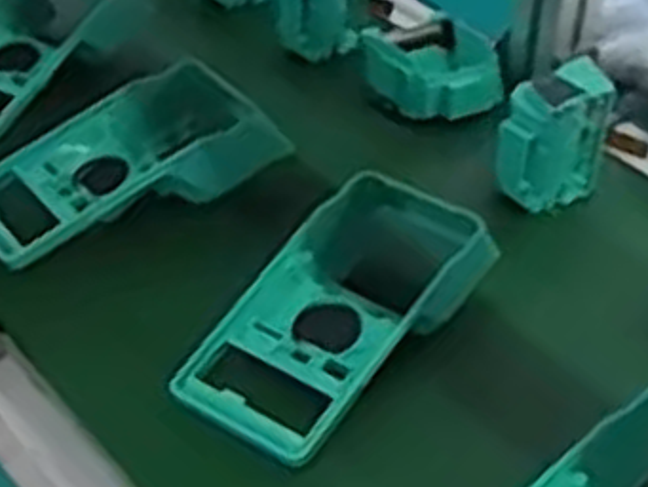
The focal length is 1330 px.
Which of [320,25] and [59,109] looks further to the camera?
[320,25]

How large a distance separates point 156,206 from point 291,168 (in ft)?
0.276

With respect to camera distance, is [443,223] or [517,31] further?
[517,31]

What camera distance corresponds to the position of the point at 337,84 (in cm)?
95.0

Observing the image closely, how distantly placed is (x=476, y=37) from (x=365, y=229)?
0.260 metres

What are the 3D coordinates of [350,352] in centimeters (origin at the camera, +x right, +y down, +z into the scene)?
(1.3, 5.5, 66.6)

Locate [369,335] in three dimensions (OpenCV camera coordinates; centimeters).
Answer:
(2.3, 4.6, 66.6)

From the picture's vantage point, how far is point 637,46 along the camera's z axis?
2.959 feet

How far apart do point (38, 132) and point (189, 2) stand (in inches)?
10.43

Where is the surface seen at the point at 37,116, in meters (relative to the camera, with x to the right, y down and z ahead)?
(-0.176, -0.077, 0.809)

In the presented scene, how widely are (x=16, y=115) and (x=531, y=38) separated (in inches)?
13.53

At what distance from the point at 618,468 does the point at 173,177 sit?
301 mm

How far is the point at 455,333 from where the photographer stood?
83.5 centimetres

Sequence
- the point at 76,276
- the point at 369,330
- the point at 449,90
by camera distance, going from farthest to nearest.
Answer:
the point at 449,90 > the point at 76,276 > the point at 369,330

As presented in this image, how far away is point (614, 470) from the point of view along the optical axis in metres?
0.613

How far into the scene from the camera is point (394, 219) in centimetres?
73.7

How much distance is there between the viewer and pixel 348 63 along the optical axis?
0.957 metres

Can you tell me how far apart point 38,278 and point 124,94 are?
138 mm

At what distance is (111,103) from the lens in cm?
79.9

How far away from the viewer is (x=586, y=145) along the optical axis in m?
0.808

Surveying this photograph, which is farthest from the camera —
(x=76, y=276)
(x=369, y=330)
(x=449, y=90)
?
(x=449, y=90)

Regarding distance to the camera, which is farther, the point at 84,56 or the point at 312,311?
the point at 84,56

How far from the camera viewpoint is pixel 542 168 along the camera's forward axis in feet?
2.605
